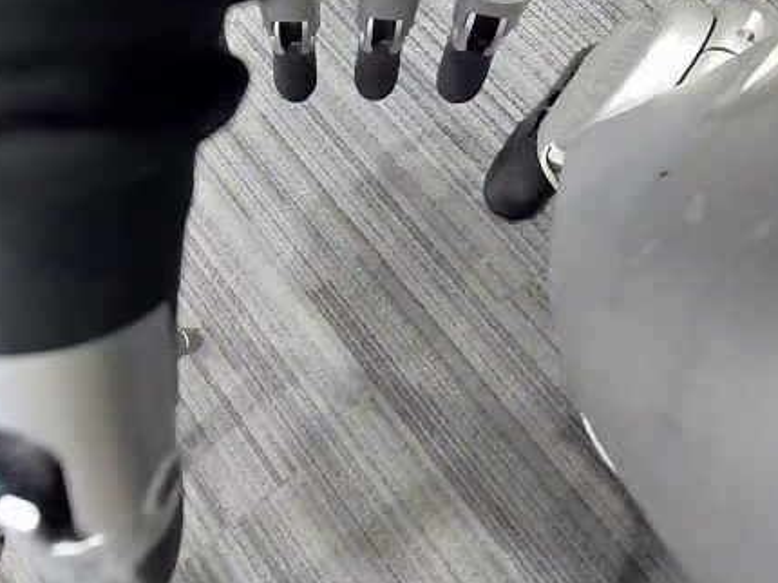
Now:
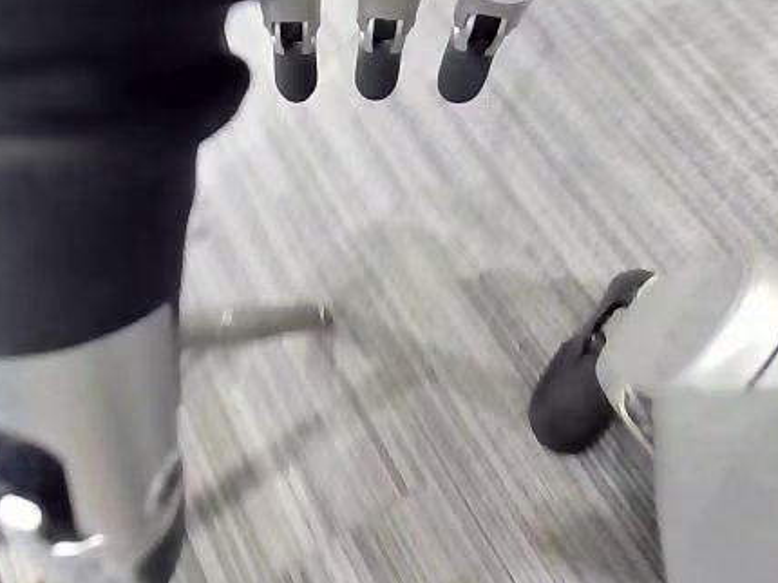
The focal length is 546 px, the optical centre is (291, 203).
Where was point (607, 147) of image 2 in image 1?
[415, 158]
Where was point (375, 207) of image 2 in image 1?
[228, 230]
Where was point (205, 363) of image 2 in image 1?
hidden
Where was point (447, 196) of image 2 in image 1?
[288, 214]
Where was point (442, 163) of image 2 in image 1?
[281, 184]
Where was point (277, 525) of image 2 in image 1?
hidden
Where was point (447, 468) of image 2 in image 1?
[312, 456]
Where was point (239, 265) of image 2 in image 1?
hidden
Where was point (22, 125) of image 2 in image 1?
on the gripper
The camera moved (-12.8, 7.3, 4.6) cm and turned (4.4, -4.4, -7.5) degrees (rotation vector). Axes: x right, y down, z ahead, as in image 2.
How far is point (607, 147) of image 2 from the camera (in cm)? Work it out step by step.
In image 1: (415, 158)
Lens distortion: small
Without the rotation = (415, 158) rotated by (-4.4, 4.4, 7.5) degrees = (462, 219)
Parallax in x = 462 − 607 = -145 px
Pixels from centre = 462 − 291 = 171 px
Depth = (focal length × move right − pixels from centre × move ahead) ÷ parallax = (546 × (-12.8) − 171 × 4.6) ÷ (-145) = (-6988.8 − 786.6) ÷ (-145) = -7775.4 ÷ (-145) = 53.6 cm
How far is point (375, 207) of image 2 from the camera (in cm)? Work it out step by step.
In image 1: (228, 230)
Lens distortion: small
Without the rotation = (228, 230) rotated by (-4.4, 4.4, 7.5) degrees = (264, 266)
Parallax in x = 264 − 375 = -111 px
Pixels from centre = 264 − 291 = -27 px
Depth = (focal length × move right − pixels from centre × move ahead) ÷ parallax = (546 × (-12.8) − (-27) × 4.6) ÷ (-111) = (-6988.8 − (-124.2)) ÷ (-111) = -6864.6 ÷ (-111) = 61.8 cm
